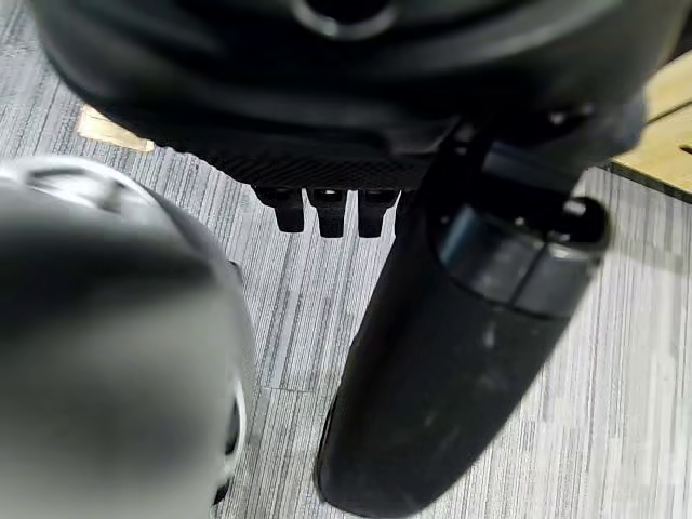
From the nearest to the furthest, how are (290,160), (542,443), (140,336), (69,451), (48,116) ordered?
(290,160) < (69,451) < (140,336) < (48,116) < (542,443)

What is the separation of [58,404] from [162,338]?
0.149ft

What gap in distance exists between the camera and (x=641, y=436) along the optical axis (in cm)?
81.7

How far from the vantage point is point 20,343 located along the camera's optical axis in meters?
0.09

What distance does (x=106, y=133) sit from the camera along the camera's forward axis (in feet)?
1.76

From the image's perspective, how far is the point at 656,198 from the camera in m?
0.91

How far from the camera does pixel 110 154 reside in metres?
0.54

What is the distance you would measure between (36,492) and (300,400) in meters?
0.54

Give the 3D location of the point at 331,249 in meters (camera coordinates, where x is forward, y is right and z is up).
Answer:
(0.632, -0.061, 0.046)

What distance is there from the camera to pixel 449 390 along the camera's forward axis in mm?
56

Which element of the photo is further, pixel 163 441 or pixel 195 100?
pixel 163 441

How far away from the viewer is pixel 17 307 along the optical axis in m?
0.10

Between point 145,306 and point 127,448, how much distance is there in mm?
51

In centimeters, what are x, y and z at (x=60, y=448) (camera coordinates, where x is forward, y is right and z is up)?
(8.9, -8.3, -4.8)

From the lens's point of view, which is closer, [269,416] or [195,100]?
[195,100]

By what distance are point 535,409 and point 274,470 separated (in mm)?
565

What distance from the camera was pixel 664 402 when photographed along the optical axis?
850 millimetres

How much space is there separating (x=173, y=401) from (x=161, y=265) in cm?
6.4

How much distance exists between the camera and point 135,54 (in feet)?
0.15

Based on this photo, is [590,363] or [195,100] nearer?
[195,100]

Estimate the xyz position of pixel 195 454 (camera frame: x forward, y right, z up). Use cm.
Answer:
(15.5, -7.9, -8.5)

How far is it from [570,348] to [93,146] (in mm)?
1032

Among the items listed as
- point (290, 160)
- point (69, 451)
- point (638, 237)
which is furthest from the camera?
point (638, 237)
